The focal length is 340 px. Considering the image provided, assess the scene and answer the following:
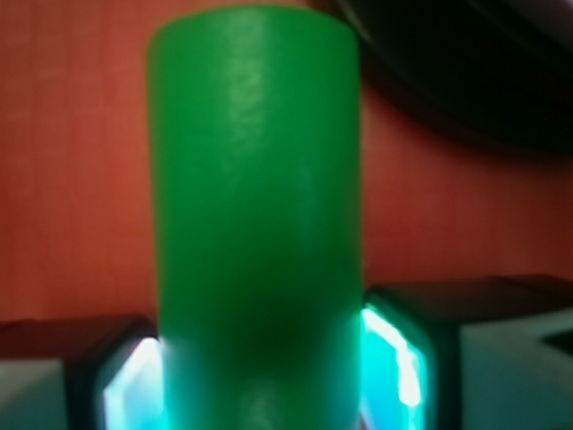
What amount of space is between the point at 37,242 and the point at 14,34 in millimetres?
53

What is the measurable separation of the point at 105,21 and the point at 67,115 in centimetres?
2.4

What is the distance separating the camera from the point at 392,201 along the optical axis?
8.1cm

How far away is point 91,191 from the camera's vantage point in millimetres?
77

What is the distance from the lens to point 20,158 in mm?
76

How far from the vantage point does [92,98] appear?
75mm

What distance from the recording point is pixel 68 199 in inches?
3.05

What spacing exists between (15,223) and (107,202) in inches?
1.03

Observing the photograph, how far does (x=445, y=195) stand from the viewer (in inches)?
3.17

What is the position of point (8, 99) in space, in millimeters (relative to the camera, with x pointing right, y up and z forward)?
(-69, 29, 75)

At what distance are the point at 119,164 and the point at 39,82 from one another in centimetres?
2.9

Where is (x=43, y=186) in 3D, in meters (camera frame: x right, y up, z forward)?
(-0.060, 0.007, 0.077)

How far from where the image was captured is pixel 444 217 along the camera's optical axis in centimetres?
8.1

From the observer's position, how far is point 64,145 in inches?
3.00

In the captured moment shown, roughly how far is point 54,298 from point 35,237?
1.6cm

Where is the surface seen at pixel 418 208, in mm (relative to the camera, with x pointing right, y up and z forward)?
(31, 2, 81)

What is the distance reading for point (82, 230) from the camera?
78 millimetres
